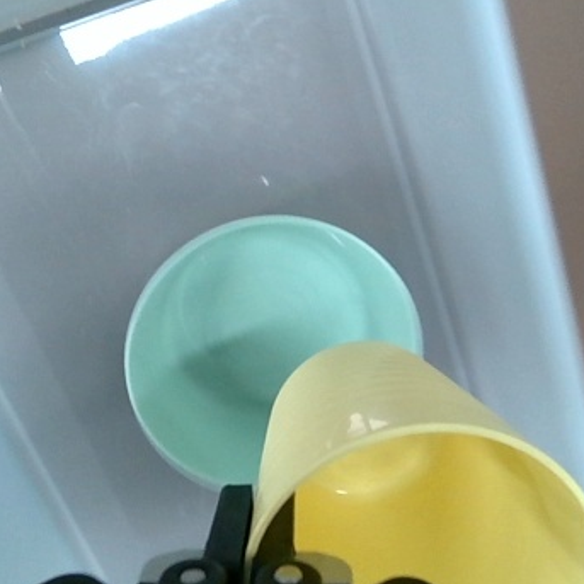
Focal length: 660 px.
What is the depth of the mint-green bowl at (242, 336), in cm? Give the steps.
True size ~ 12.8 cm
Edges: (140, 423), (370, 247)
Size in the image = sqrt((370 - 140)**2 + (423 - 247)**2) = 290 px
Depth = focal length * true size / size in the image = 660 * 12.8 / 290 = 29.1 cm
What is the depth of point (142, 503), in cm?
32.8
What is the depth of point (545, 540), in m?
0.166
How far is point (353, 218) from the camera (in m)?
0.303
